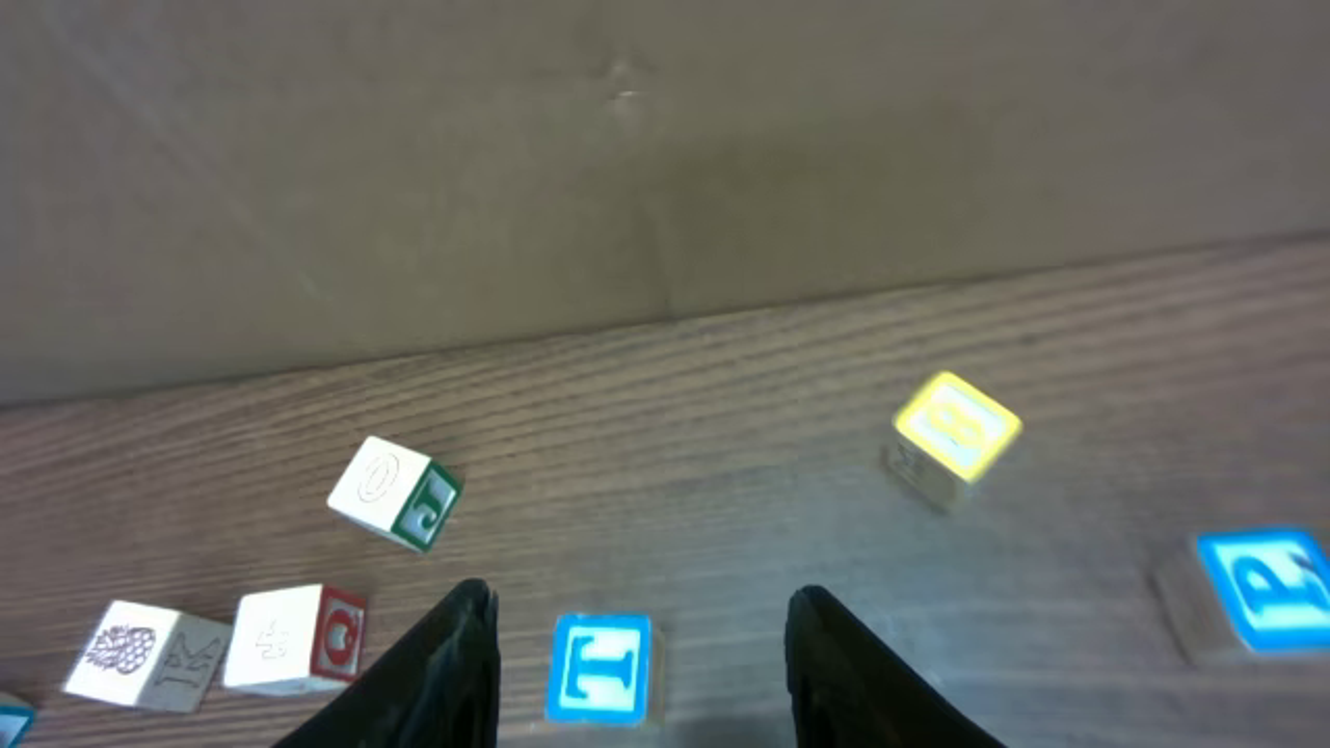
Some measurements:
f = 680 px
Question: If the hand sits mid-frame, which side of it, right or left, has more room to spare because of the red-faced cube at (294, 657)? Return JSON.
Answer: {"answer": "right"}

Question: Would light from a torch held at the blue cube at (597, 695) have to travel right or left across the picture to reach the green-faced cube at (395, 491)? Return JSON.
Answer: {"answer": "left"}

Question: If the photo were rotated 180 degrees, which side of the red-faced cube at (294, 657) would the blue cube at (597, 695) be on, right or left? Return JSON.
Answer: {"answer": "left"}

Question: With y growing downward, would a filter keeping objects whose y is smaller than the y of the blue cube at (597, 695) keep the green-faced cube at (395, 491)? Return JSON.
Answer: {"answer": "yes"}

